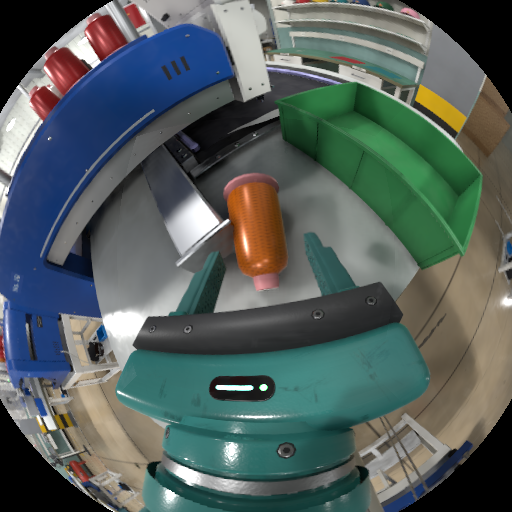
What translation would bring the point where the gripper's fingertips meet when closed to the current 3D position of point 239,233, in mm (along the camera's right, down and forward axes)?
(-22, -18, 13)

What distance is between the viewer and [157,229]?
0.842 ft

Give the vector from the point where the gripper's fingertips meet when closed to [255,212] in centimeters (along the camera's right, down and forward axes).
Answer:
(-0.6, -3.7, 0.9)

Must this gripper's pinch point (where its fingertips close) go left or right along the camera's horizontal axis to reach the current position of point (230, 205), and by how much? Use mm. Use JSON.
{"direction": "left", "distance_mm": 33}

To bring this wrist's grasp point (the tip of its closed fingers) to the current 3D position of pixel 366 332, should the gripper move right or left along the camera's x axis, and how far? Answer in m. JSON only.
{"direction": "right", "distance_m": 0.029}

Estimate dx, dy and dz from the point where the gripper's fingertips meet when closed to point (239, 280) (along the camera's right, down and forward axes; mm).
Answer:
(-25, 32, 51)

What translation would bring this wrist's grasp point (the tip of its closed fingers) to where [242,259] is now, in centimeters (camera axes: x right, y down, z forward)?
(-1.8, 0.7, 1.0)

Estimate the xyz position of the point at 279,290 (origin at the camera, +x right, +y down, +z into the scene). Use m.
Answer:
(0.026, 0.038, 0.191)

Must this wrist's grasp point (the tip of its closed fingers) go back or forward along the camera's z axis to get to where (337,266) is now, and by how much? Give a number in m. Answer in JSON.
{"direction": "back", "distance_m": 0.059}

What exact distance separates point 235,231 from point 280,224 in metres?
0.045

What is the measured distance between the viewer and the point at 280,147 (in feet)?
0.844

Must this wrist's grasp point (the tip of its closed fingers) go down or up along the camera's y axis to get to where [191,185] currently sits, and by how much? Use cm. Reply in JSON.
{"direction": "up", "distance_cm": 8.2}

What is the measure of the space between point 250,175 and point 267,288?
0.372ft

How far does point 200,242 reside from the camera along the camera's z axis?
16.2 centimetres

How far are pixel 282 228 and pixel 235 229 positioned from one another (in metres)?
0.046

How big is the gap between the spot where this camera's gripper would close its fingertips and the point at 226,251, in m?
0.062

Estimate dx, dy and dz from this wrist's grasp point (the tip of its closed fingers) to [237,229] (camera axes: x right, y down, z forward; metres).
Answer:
(-0.024, -0.022, 0.016)

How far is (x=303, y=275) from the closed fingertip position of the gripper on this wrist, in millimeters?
65

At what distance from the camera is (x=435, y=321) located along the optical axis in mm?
756

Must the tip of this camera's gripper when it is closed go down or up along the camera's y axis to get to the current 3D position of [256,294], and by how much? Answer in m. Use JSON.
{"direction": "down", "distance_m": 0.047}
